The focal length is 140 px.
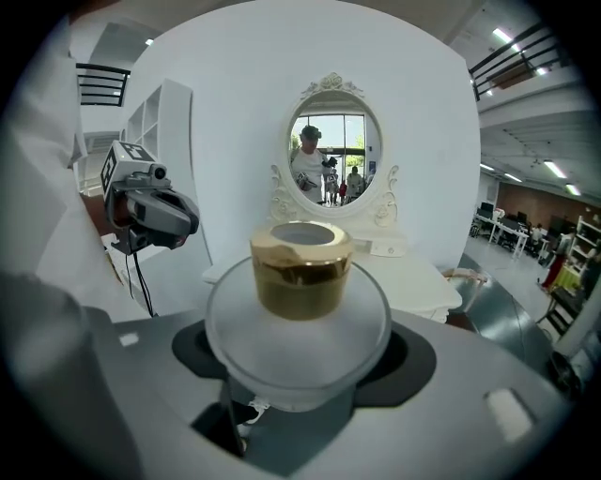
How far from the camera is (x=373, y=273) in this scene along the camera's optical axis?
1.710 ft

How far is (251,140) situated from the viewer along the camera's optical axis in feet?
2.256

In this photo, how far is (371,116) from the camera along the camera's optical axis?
51.3 cm

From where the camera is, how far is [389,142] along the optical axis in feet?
1.712

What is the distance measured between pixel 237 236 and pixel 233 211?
185mm

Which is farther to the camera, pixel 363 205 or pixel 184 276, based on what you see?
pixel 184 276

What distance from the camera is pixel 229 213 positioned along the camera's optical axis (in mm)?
909

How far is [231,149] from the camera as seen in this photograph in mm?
739

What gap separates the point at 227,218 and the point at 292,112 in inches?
30.43

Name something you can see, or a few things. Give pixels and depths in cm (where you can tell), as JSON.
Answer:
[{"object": "bottle", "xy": [301, 280]}, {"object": "oval mirror", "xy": [333, 155]}, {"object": "table", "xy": [413, 273], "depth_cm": 49.4}]

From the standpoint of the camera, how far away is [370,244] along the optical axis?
0.628 metres

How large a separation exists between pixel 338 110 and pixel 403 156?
39.0cm

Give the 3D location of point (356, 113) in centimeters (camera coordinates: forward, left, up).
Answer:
(53.5, -26.7, 61.0)

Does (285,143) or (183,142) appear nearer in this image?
(285,143)

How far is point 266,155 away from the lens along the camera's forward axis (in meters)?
0.699

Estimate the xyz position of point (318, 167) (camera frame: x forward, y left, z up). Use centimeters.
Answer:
(68.7, -8.8, 36.9)

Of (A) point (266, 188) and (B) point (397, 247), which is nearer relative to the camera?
(B) point (397, 247)

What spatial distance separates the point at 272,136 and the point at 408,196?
770 millimetres
